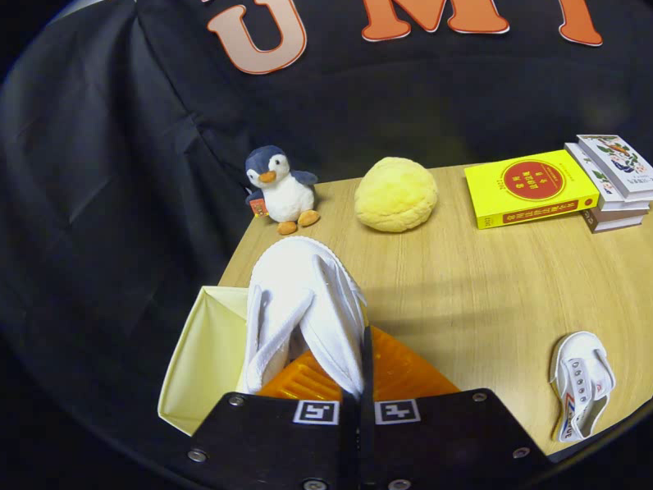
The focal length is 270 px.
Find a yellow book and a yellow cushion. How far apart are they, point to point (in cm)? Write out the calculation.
Yellow book: pixel (535, 186), depth ~ 44.4 cm
Yellow cushion: pixel (397, 194), depth ~ 47.7 cm
Gap across the image ~ 27.8 cm
Depth gap = 47.7 - 44.4 = 3.3 cm
Distance = sqrt(gap across the image**2 + depth gap**2) = sqrt(27.8**2 + 3.3**2) = 28.0 cm
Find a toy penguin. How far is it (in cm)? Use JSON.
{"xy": [287, 193], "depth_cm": 59.1}
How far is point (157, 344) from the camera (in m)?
0.64
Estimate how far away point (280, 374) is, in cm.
9.0
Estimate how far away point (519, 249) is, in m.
0.42
